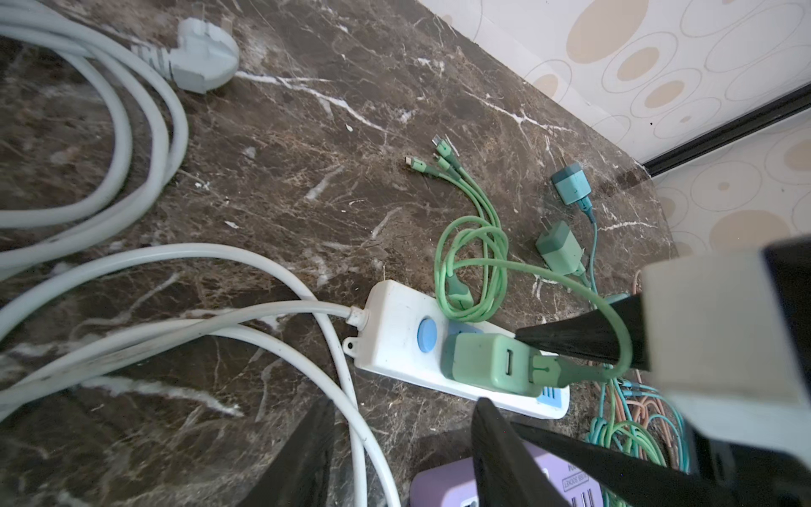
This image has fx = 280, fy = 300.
Looking down the gripper's axis, how far ahead of the tips is the purple power strip near <443, 486>?
a: 2.9 cm
b: 4.3 cm
a

Which way to the purple power strip near <443, 486> from the tool tip, left or right?
a: right
b: left
a

Is it an upward or downward move in the gripper's image to point at the purple power strip near <443, 486>?
a: up
b: down
b

In a straight line, how far is the white power strip near <384, 351> from the fingertips?
a: 3.9 cm
b: 23.1 cm
c: 7.1 cm
d: 12.8 cm
c

